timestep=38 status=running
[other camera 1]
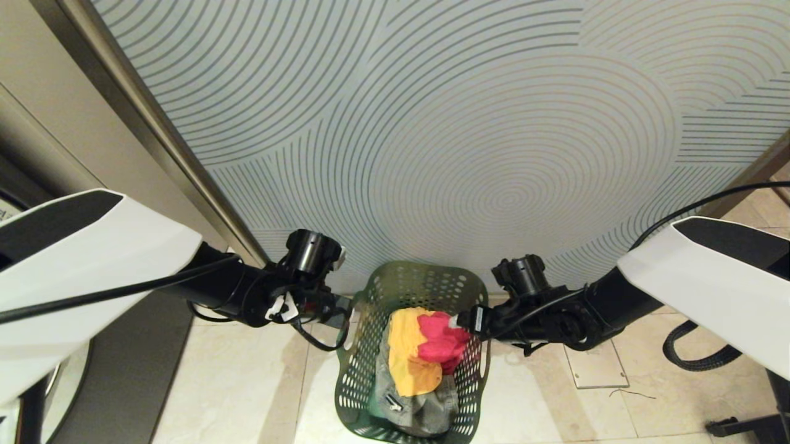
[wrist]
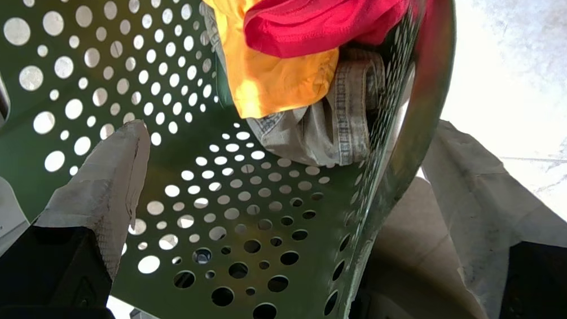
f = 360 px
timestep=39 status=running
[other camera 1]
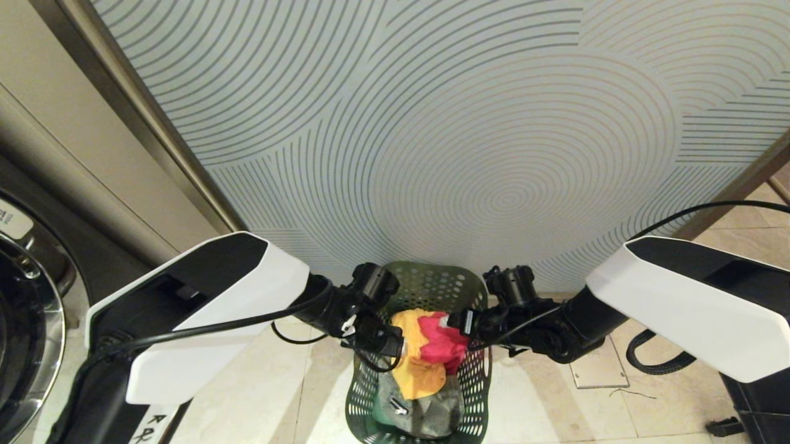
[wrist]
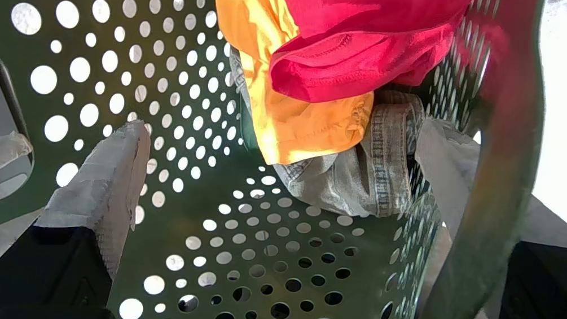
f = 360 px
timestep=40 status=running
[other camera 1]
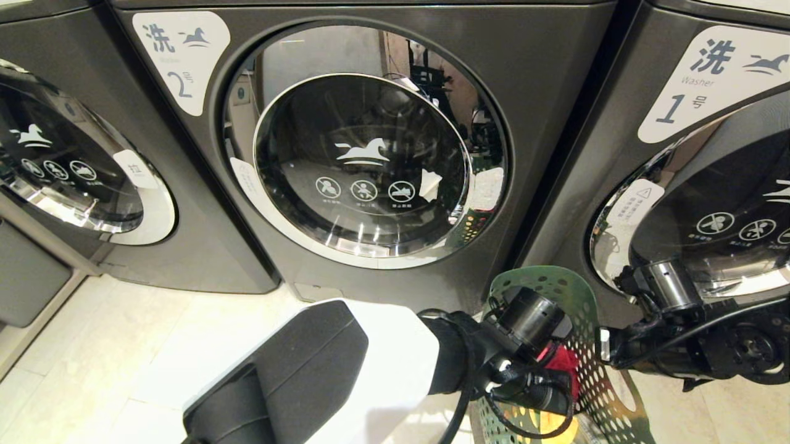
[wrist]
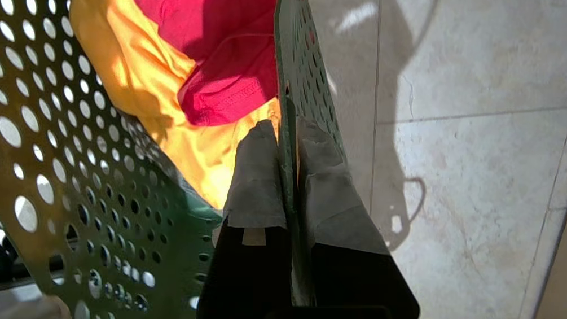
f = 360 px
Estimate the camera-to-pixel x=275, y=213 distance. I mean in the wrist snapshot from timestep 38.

38.3 centimetres

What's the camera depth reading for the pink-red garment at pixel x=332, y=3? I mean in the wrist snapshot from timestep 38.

25.7 centimetres

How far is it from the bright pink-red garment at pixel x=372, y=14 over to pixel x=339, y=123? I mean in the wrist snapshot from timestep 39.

10.8 centimetres

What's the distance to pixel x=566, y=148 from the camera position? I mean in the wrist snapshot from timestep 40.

68.4 centimetres

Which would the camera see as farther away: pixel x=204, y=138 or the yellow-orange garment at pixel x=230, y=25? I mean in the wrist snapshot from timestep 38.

pixel x=204, y=138

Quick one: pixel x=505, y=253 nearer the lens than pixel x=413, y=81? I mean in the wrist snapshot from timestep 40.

no

